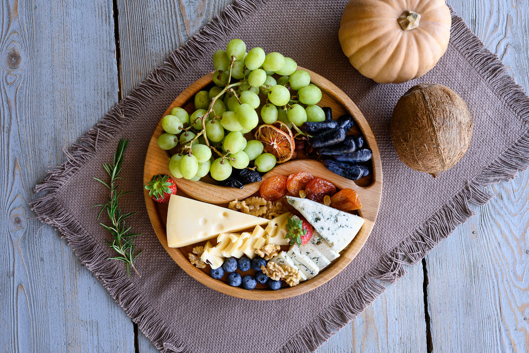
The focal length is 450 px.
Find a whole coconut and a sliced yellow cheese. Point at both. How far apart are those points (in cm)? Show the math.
Whole coconut: pixel (430, 128), depth ≈ 52.8 cm
Sliced yellow cheese: pixel (203, 221), depth ≈ 55.2 cm
Offset in the image plane ≈ 29.1 cm
Depth offset = 55.2 - 52.8 = 2.4 cm
Distance = sqrt(offset in the image plane^2 + depth offset^2) = sqrt(29.1^2 + 2.4^2) = 29.2 cm
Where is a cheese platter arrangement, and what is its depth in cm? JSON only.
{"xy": [262, 177], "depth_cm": 56.5}
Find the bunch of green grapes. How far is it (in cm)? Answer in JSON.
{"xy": [237, 114], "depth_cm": 50.7}
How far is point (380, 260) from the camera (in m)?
0.60
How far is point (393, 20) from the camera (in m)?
0.54
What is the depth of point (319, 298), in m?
0.60
